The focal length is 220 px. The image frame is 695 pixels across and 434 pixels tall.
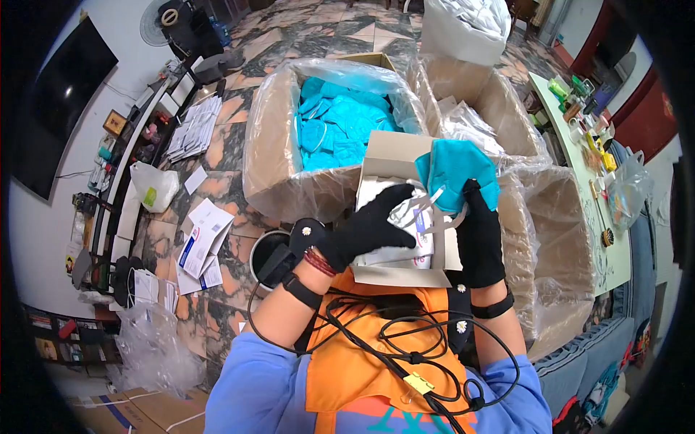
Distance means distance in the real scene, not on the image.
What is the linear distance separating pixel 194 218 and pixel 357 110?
3.316 ft

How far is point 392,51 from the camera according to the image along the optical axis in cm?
143.9

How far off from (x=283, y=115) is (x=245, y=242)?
0.730 metres

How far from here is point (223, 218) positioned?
1.083 metres

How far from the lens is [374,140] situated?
51.5 centimetres

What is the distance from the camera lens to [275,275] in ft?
1.039

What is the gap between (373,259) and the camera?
1.612 feet

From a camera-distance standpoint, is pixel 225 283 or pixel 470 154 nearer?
pixel 470 154

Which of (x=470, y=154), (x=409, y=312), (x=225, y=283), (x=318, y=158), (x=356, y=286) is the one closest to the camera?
(x=470, y=154)

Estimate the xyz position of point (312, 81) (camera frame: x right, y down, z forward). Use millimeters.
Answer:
(-152, -549, 803)

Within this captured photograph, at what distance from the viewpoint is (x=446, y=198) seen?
11.85 inches

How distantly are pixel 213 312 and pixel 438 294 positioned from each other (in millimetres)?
1127

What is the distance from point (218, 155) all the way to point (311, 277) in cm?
133.6

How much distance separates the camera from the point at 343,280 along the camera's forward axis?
516 mm

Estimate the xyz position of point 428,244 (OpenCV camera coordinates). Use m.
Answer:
(0.186, 0.075, 0.496)

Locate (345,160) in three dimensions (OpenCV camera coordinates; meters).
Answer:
(-0.010, -0.170, 0.715)

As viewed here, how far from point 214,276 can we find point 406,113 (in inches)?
47.46

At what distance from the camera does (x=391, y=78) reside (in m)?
0.664

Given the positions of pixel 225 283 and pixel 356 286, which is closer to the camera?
pixel 356 286

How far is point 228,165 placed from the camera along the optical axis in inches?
49.14

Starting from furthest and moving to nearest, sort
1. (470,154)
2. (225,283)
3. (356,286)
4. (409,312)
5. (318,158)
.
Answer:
1. (225,283)
2. (318,158)
3. (356,286)
4. (409,312)
5. (470,154)

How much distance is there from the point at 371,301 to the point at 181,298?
1.200 metres
